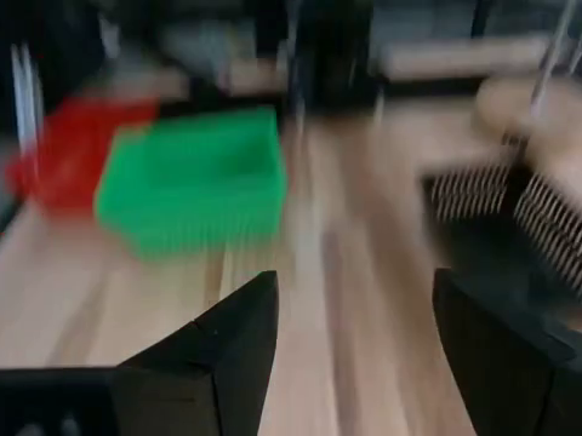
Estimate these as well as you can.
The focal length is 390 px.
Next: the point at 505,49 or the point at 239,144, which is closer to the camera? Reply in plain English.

the point at 239,144

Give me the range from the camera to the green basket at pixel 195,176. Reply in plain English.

Close to 417 mm.

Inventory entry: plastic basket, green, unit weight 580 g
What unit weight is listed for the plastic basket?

580 g

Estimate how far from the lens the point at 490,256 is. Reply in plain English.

324 mm.

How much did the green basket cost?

The photo can't show that.

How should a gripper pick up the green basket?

Grip it gently by its rim or a side wall and keep it level as it lifts.

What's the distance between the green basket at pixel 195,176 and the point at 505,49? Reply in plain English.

Straight line: 545 mm.

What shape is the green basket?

It is roughly rectangular.

